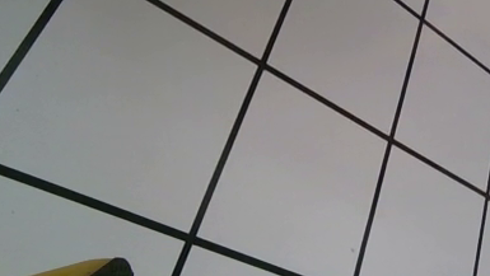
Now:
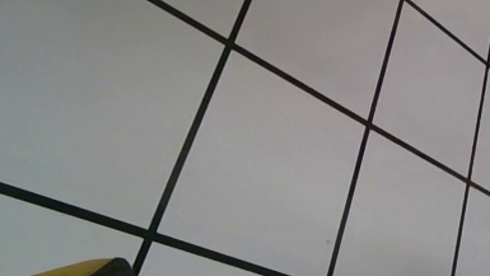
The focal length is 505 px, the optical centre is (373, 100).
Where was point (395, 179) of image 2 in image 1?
[416, 193]
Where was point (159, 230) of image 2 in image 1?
[199, 235]
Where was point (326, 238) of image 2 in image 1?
[351, 247]
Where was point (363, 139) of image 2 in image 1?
[385, 153]
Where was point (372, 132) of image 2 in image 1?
[394, 147]
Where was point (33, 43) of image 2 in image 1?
[91, 64]
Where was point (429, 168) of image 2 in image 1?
[449, 182]
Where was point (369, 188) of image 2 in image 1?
[392, 201]
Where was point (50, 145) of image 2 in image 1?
[104, 155]
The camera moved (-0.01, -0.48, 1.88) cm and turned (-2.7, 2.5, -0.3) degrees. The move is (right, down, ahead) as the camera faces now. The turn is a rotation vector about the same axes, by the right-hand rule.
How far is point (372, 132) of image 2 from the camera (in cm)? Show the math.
Same point in image 1: (394, 147)
Lens distortion: small
Corrected for the turn = (394, 147) rotated by (2.7, -2.5, 0.3) degrees = (372, 123)
Parallax in y = 123 - 132 = -9 px, too small to triangulate
Depth by eye ≈ 31.5 cm
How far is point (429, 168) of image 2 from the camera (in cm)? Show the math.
Same point in image 1: (449, 182)
Lens distortion: small
Corrected for the turn = (449, 182) rotated by (2.7, -2.5, 0.3) degrees = (426, 158)
Parallax in y = 158 - 168 = -10 px
Pixels from centre = 158 - 100 = 58 px
Depth = (focal length * move down - pixels from centre * move ahead) / parallax = (505 * (-0.48) - 58 * 1.88) / (-10) = (-242.4 - 109.04) / (-10) = -351.44 / (-10) = 35.1 cm
